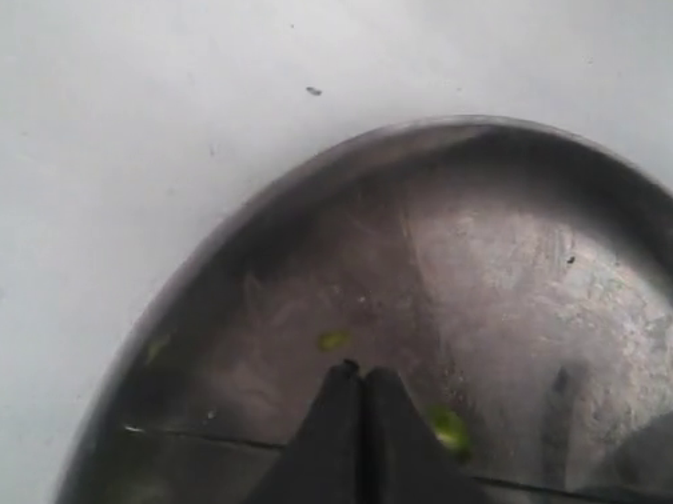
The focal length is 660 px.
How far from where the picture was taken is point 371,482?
0.088 m

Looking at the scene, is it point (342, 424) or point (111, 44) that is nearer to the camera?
point (342, 424)

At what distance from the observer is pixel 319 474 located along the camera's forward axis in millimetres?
81

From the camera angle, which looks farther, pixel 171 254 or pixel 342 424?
pixel 171 254

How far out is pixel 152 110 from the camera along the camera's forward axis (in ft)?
0.549

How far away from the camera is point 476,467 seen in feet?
0.594

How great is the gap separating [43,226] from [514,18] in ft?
0.564

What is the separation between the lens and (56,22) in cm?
16.3

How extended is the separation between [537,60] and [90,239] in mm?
164

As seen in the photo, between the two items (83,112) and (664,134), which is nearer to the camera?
(83,112)

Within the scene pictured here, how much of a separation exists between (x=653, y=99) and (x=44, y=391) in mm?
233

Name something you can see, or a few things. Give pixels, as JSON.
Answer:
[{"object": "plate", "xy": [532, 284]}]

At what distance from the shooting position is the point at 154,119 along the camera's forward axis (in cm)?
16.7

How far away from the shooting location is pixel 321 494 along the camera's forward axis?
0.077 metres

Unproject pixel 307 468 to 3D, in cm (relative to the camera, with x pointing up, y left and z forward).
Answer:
(-2.7, 0.4, 8.3)

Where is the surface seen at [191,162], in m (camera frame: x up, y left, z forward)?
(0.023, 0.037, 0.168)

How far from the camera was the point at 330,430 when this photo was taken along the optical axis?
3.63 inches

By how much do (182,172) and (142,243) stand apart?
2.1cm
